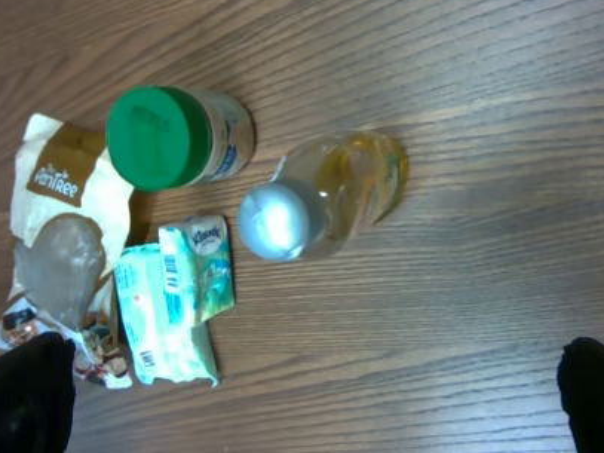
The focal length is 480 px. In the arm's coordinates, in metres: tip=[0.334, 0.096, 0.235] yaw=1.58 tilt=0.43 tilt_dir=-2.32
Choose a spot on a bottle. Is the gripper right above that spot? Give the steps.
Bottle: pixel (330, 193)
Spot straight below the gripper: (448, 189)
Error right in the image ≈ -0.037 m
Error up in the image ≈ 0.015 m
Image right, in the arm's axes = (cos(yaw), sin(yaw)) = (cos(1.58), sin(1.58)) = (-0.009, 1.000)
Image up, in the arm's axes = (-sin(yaw), cos(yaw)) = (-1.000, -0.009)
Move = error right × image right + error up × image up = -0.037 × (-0.009, 1.000) + 0.015 × (-1.000, -0.009) = (-0.015, -0.037) m
Target = tip + move = (0.334, 0.096) + (-0.015, -0.037) = (0.319, 0.059) m
Distance to move = √((-0.015)² + (-0.037)²) = 0.040 m
Lined up (within 0.02 m)? 0.040 ≥ 0.02, so no
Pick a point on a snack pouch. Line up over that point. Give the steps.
Snack pouch: pixel (70, 222)
Spot straight below the gripper: (448, 189)
Error right in the image ≈ -0.299 m
Error up in the image ≈ -0.038 m
Image right, in the arm's axes = (cos(yaw), sin(yaw)) = (cos(1.58), sin(1.58)) = (-0.009, 1.000)
Image up, in the arm's axes = (-sin(yaw), cos(yaw)) = (-1.000, -0.009)
Move = error right × image right + error up × image up = -0.299 × (-0.009, 1.000) + (-0.038) × (-1.000, -0.009) = (0.041, -0.299) m
Target = tip + move = (0.334, 0.096) + (0.041, -0.299) = (0.375, -0.203) m
Distance to move = √(0.041² + (-0.299)²) = 0.302 m
Lined up already (within 0.02 m)? 0.302 ≥ 0.02, so no
